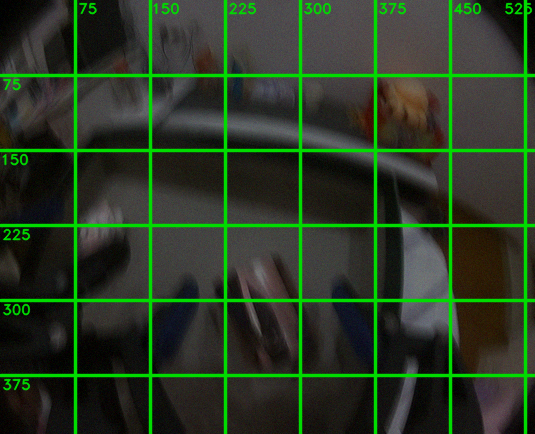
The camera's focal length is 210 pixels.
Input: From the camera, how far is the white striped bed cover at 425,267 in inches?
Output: 5.8
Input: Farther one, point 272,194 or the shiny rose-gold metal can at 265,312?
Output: point 272,194
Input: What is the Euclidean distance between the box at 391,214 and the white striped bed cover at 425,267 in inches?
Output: 3.4
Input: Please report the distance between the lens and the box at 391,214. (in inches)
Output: 4.6
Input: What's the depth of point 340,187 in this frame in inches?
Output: 5.6
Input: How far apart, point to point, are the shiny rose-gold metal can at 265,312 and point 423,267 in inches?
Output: 6.2
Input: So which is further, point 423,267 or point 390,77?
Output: point 390,77
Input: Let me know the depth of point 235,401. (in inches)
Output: 4.1
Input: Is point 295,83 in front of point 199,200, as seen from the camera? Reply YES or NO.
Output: NO.
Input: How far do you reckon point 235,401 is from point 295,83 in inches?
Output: 40.4
